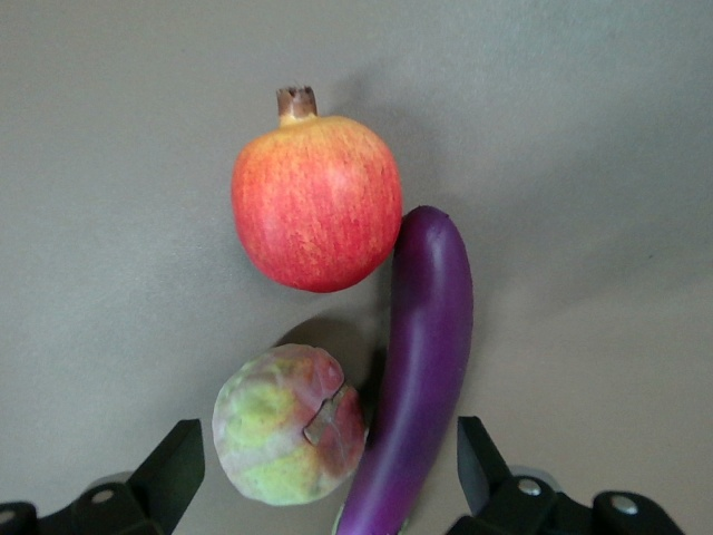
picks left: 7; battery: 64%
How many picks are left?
7 picks
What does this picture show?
It shows a pomegranate, a purple eggplant and a round green and pink piece of produce on a grey surface, with black gripper fingers at the lower edge.
What's the depth to the pomegranate @ x=318, y=201? Answer in a sentence.
Its depth is about 15.2 cm.
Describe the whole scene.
A red and yellow pomegranate, a long purple eggplant and a round, pale green and pinkish piece of produce lie close together on a plain grey surface. The eggplant runs along the right side of the group, with the pomegranate at the top and the pale green item below it. Two black gripper fingers reach in from the bottom corners.
Checking: how far is point x=163, y=451 from my camera right now? Tell me briefly.
12.5 cm or so.
Camera-to-eggplant @ x=426, y=357 range? Answer in a sentence.
The eggplant @ x=426, y=357 sits about 19.8 cm away.
